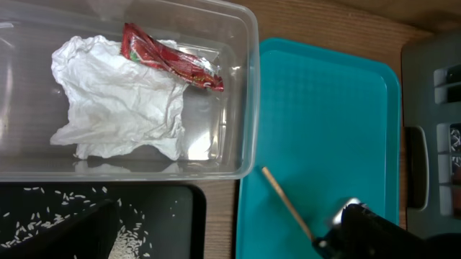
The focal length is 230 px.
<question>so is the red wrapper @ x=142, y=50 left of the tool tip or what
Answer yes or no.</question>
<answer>Yes.</answer>
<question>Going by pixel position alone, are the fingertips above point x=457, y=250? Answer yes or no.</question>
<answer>Yes.</answer>
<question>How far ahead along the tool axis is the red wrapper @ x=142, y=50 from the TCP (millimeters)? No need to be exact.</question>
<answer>225 millimeters.</answer>
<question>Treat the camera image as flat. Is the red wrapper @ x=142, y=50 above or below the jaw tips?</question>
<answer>Above.</answer>
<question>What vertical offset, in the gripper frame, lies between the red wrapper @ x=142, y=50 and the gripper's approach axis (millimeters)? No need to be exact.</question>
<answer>36 millimeters up.</answer>
